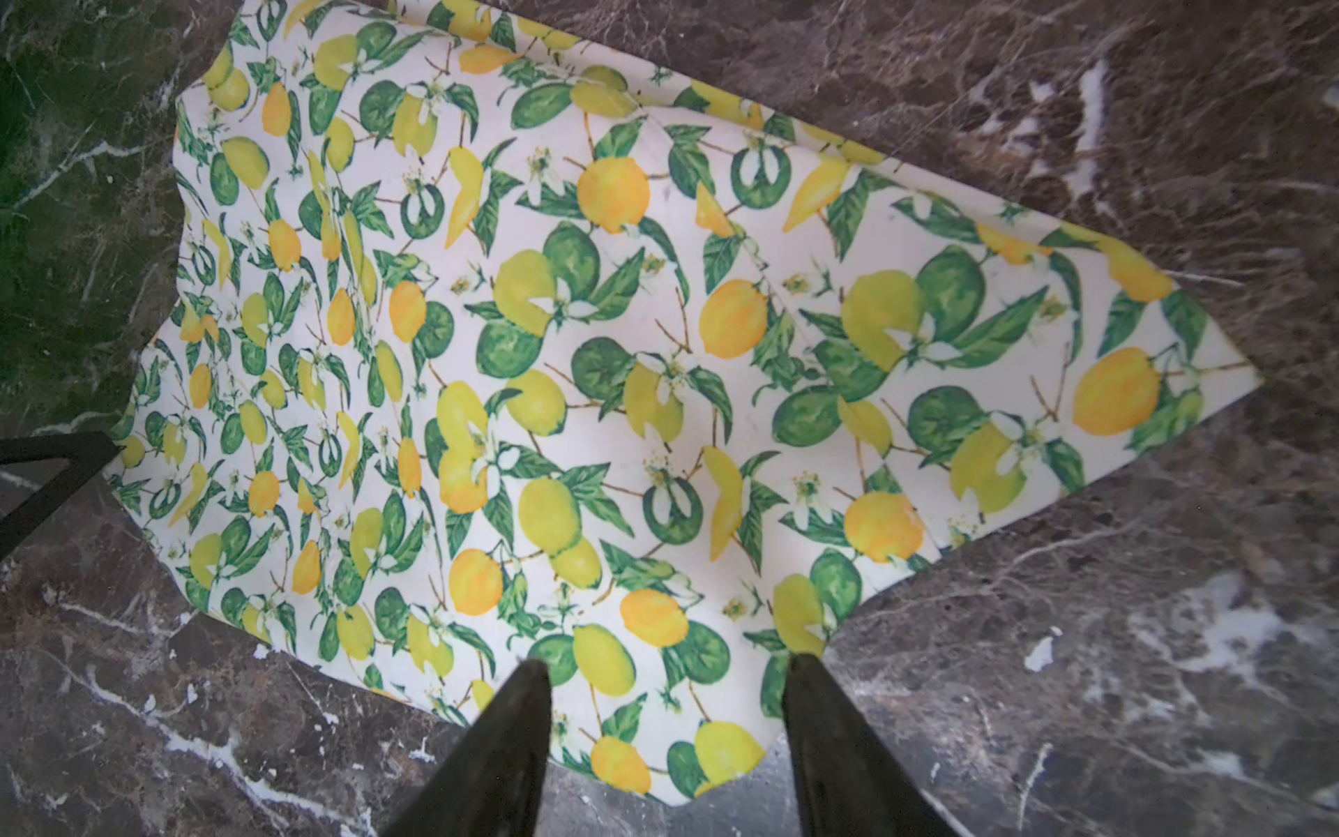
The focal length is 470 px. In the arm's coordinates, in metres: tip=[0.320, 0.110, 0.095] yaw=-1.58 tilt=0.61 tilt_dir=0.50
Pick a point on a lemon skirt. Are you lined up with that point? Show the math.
Lemon skirt: pixel (597, 370)
Where the gripper would land if lowered straight down: (717, 603)
Error right in the image ≈ -0.038 m
Error up in the image ≈ 0.067 m
Image right, in the arm's axes = (cos(yaw), sin(yaw)) = (cos(-1.58), sin(-1.58)) = (-0.009, -1.000)
Image up, in the arm's axes = (-sin(yaw), cos(yaw)) = (1.000, -0.009)
Move = error right × image right + error up × image up = -0.038 × (-0.009, -1.000) + 0.067 × (1.000, -0.009) = (0.067, 0.037) m
Goal = tip + move = (0.320, 0.110) + (0.067, 0.037) = (0.387, 0.147) m
Length of the move = √(0.067² + 0.037²) = 0.077 m
Lined up (within 0.02 m)? 0.077 ≥ 0.02, so no
